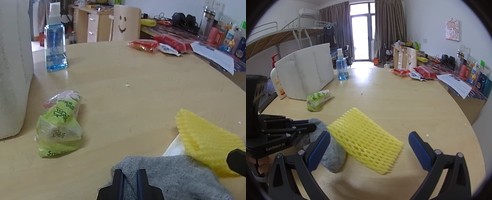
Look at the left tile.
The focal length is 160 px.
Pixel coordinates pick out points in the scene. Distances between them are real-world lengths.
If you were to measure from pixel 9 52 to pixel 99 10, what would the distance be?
1524 millimetres

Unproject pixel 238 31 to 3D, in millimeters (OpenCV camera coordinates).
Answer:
(697, -478, 748)

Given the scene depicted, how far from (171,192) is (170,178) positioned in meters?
0.012

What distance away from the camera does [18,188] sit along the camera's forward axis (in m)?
0.105

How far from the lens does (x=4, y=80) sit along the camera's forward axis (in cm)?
11.7

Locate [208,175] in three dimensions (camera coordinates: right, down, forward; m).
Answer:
(0.076, 0.063, 0.114)

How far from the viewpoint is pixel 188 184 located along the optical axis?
107 millimetres

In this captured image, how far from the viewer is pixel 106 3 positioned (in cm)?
231.4

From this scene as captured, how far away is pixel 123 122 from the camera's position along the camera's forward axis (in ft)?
0.623

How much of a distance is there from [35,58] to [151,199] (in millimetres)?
371

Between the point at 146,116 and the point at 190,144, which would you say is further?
the point at 146,116

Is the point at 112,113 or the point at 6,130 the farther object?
the point at 112,113

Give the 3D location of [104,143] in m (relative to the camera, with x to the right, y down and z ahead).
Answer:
(-0.020, 0.045, 0.161)

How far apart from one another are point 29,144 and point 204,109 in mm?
255

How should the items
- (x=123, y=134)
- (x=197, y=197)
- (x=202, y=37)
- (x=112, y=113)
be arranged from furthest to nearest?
(x=202, y=37), (x=112, y=113), (x=123, y=134), (x=197, y=197)

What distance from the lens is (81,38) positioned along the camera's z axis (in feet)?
7.478

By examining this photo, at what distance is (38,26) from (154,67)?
3.415m

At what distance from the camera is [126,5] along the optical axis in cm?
193.1

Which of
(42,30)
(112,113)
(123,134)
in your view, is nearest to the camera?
(123,134)

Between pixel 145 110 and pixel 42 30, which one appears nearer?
pixel 145 110

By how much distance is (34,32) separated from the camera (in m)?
2.892

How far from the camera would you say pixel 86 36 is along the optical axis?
7.477 ft

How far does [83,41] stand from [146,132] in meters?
2.424
